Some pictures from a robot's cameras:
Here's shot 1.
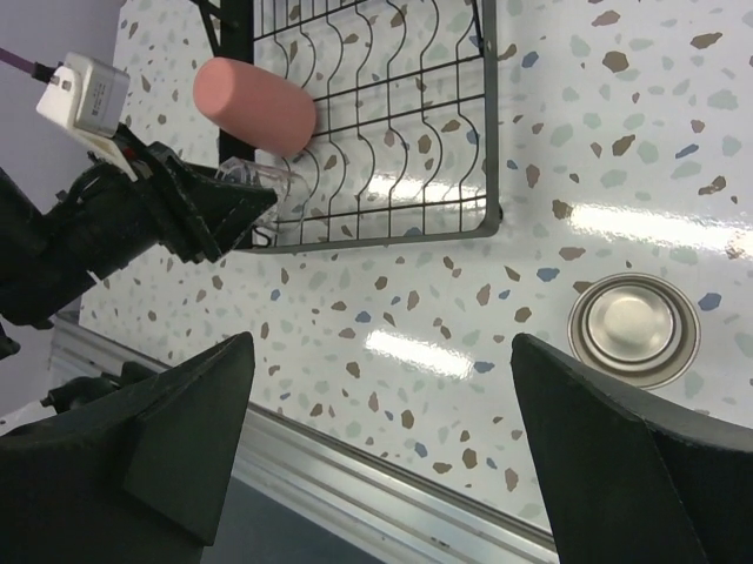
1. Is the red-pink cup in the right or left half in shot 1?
left
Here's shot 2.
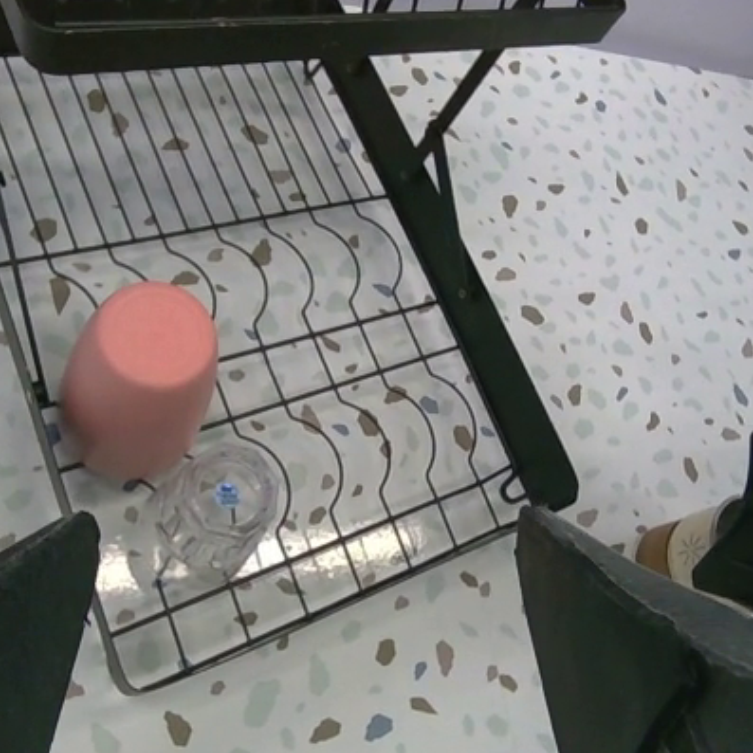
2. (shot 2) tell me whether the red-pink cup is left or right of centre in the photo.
left
